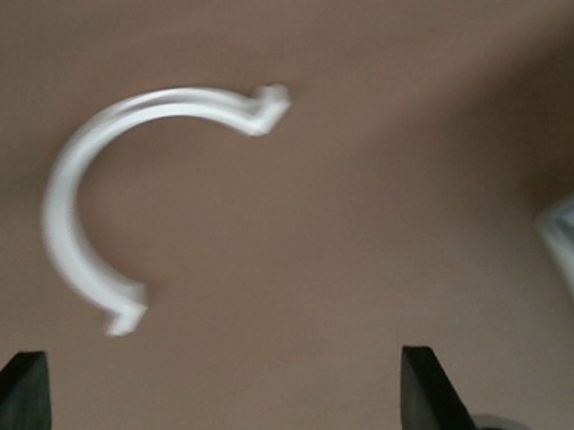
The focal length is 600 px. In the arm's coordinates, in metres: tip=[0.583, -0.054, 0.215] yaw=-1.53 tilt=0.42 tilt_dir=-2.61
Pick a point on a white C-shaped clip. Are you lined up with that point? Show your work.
White C-shaped clip: at (66, 191)
Where the gripper would land: (169, 79)
Gap right in the image ~ -0.069 m
Gap up in the image ~ -0.060 m
Image right, in the arm's axes = (cos(yaw), sin(yaw)) = (cos(-1.53), sin(-1.53)) = (0.041, -0.999)
Image up, in the arm's axes = (-sin(yaw), cos(yaw)) = (0.999, 0.041)
Move = gap right * image right + gap up * image up = -0.069 * (0.041, -0.999) + (-0.060) * (0.999, 0.041) = (-0.063, 0.066) m
Target = tip + move = (0.583, -0.054) + (-0.063, 0.066) = (0.520, 0.012) m
Distance to move = sqrt((-0.063)**2 + 0.066**2) = 0.091 m
Lined up (within 0.02 m)? 0.091 >= 0.02, so no
